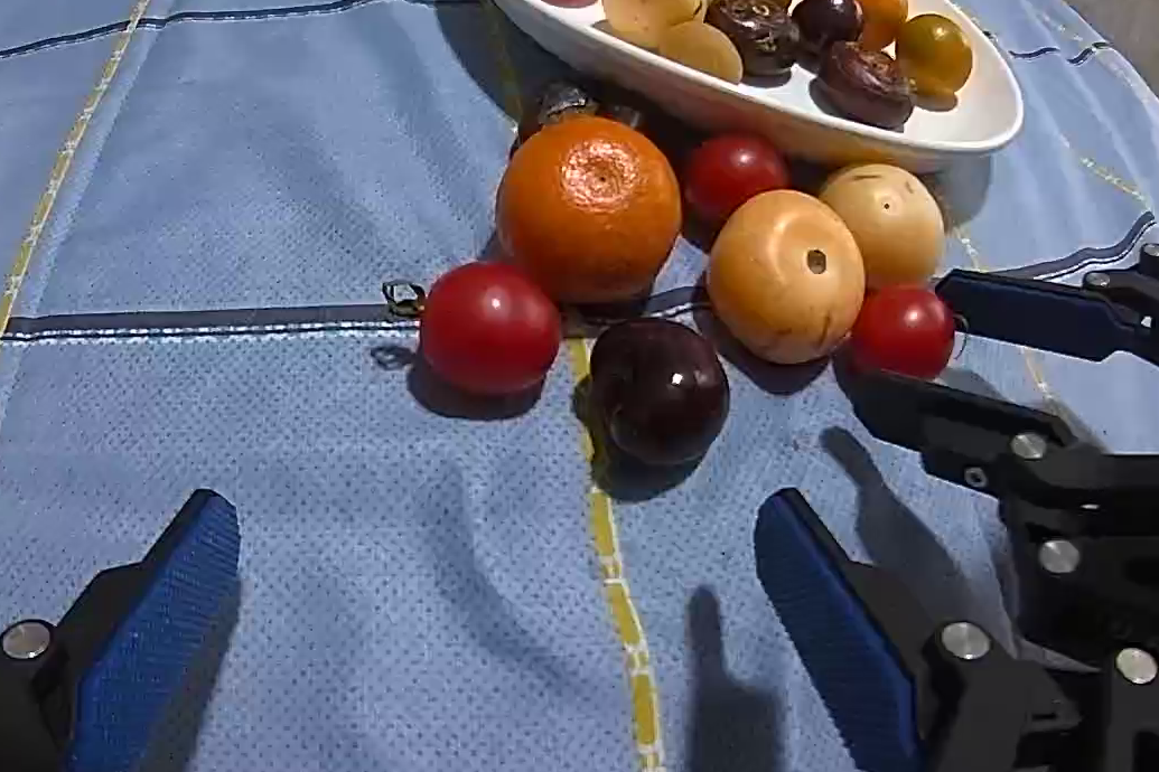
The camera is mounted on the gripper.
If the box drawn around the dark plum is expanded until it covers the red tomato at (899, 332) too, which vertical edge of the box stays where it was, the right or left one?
left

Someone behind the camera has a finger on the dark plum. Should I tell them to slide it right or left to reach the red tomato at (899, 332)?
right

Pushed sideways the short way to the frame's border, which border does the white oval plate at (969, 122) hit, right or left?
right

